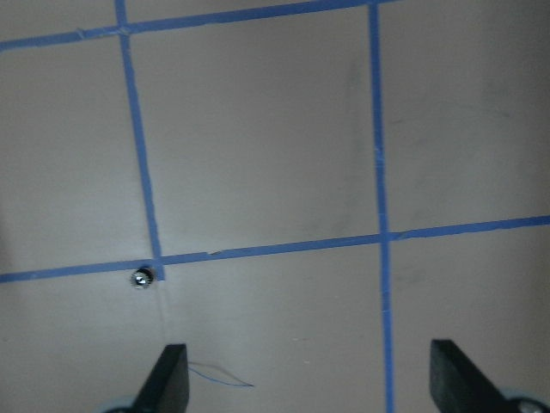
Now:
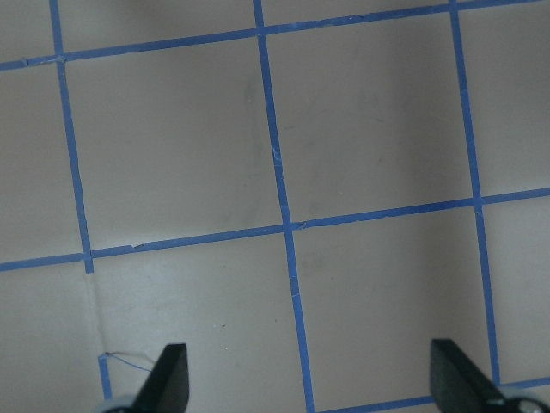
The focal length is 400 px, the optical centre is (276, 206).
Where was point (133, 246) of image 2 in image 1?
[209, 253]
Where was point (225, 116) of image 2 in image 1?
[320, 106]
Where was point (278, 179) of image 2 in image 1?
[378, 183]
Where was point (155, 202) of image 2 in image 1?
[234, 205]
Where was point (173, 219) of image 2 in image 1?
[254, 225]
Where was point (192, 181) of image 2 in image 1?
[277, 183]
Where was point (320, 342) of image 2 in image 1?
[410, 360]
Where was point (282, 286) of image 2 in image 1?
[373, 301]
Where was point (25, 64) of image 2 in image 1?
[81, 37]
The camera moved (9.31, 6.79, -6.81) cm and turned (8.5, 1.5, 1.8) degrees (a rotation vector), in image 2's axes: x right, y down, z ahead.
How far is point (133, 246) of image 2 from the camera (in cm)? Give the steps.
Same point in image 1: (209, 253)
Lens distortion: small
Corrected for the turn = (209, 253) rotated by (-8.5, -1.5, -1.8) degrees = (199, 317)
Shift in y = 317 - 246 = 71 px
Pixels from centre = 317 - 206 = 111 px
Depth = (focal length * move down - pixels from centre * move ahead) / shift = (400 * 6.79 - 111 * (-6.81)) / 71 = (2716 - (-755.91)) / 71 = 3471.91 / 71 = 48.9 cm
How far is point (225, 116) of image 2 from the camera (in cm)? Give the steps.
Same point in image 1: (320, 106)
Lens distortion: small
Corrected for the turn = (320, 106) rotated by (-8.5, -1.5, -1.8) degrees = (306, 166)
Shift in x = 306 - 225 = 81 px
Pixels from centre = 306 - 276 = 30 px
Depth = (focal length * move right - pixels from centre * move ahead) / shift = (400 * 9.31 - 30 * (-6.81)) / 81 = (3724 - (-204.3)) / 81 = 3928.3 / 81 = 48.5 cm
